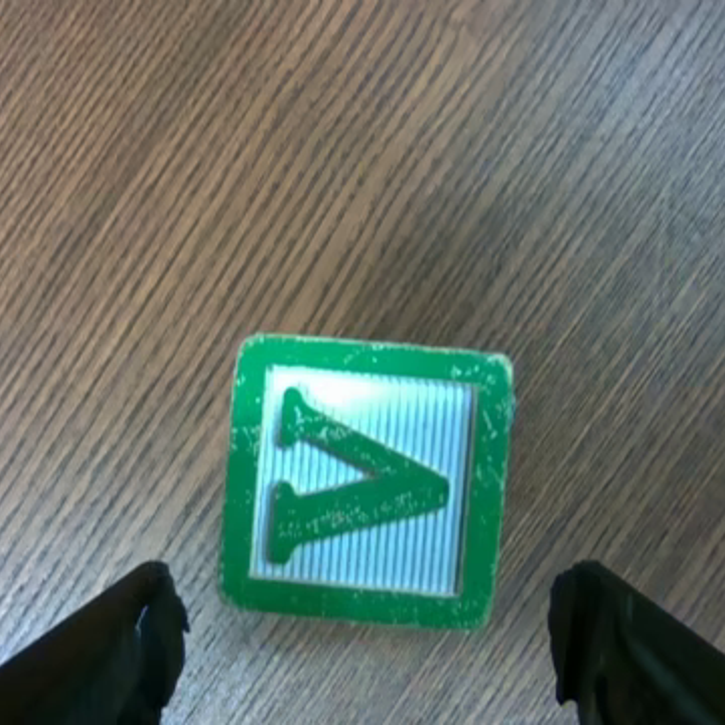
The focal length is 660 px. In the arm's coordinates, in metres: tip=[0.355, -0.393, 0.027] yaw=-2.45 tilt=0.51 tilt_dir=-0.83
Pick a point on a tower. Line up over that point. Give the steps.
Tower: pixel (365, 484)
Going straight down, the gripper lands at: (375, 544)
Offset right in the image ≈ 0.000 m
Offset up in the image ≈ 0.020 m
Image right, in the arm's axes = (cos(yaw), sin(yaw)) = (cos(-2.45), sin(-2.45)) = (-0.770, -0.638)
Image up, in the arm's axes = (-sin(yaw), cos(yaw)) = (0.638, -0.770)
Move = offset right × image right + offset up × image up = 0.000 × (-0.770, -0.638) + 0.020 × (0.638, -0.770) = (0.013, -0.015) m
Goal = tip + move = (0.355, -0.393) + (0.013, -0.015) = (0.368, -0.408) m
Distance to move = √(0.013² + (-0.015)²) = 0.01985 m
Already lined up (within 0.02 m)? 0.01985 < 0.02, so yes
